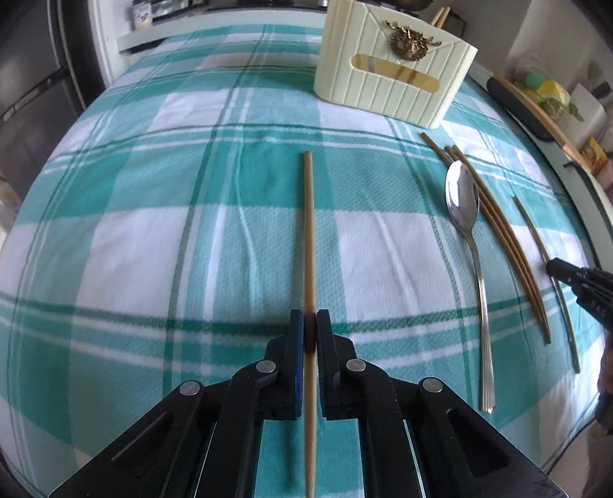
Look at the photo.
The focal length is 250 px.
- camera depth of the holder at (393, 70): 19.2 centimeters
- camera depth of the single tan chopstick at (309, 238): 15.1 centimeters
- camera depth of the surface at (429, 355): 12.4 centimeters
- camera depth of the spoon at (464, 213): 17.3 centimeters
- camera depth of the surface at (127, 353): 10.3 centimeters
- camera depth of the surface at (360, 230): 16.0 centimeters
